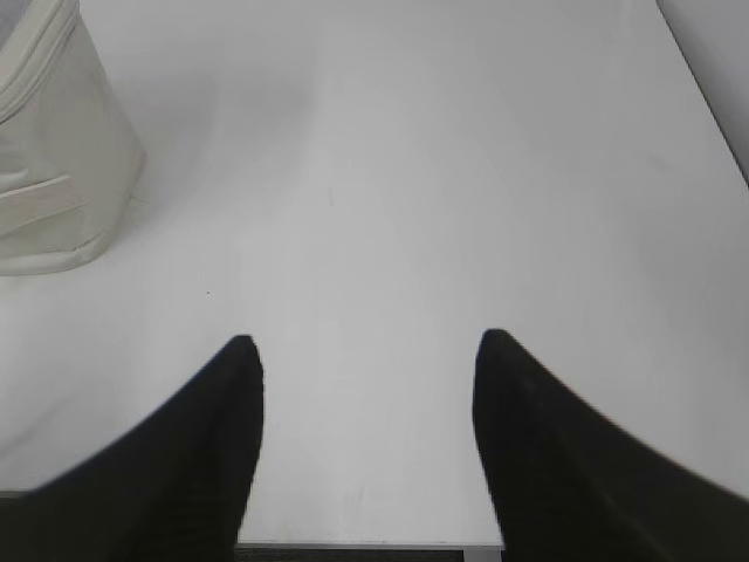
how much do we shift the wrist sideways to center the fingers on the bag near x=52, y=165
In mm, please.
left: 192
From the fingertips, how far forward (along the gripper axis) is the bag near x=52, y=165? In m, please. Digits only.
0.255
